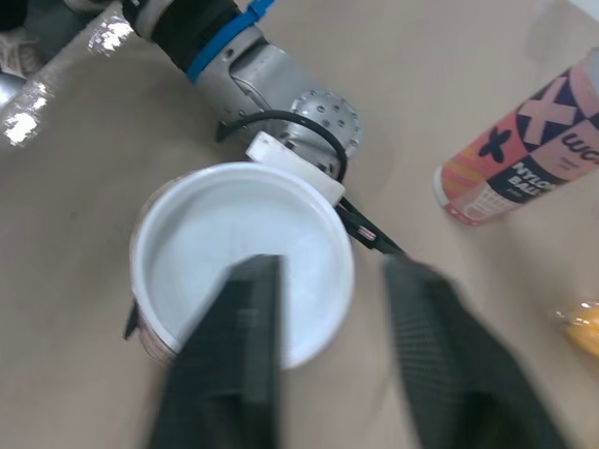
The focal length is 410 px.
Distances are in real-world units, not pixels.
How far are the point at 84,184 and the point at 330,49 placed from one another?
239 mm

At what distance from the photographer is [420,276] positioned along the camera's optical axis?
80 mm

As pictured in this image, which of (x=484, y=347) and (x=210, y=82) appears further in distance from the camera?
(x=210, y=82)

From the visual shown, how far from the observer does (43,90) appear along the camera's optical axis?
0.883ft

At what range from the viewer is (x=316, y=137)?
0.253m

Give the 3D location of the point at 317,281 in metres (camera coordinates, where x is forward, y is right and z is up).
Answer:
(0.135, 0.006, -0.019)

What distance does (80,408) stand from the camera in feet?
0.705

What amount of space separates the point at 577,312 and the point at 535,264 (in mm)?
51

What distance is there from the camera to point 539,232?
0.379m

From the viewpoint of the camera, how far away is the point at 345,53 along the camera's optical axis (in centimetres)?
37.3

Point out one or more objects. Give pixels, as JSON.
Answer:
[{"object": "lid", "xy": [242, 255]}]

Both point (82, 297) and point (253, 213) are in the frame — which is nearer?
point (253, 213)

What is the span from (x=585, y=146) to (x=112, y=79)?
31.4 centimetres

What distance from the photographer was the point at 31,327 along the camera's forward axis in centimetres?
22.0

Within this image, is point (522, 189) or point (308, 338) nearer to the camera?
point (308, 338)

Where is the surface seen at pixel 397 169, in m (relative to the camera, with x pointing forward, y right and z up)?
(0.348, 0.084, 0.047)

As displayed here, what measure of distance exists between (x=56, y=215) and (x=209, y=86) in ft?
0.407

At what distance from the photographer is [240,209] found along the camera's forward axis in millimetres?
139
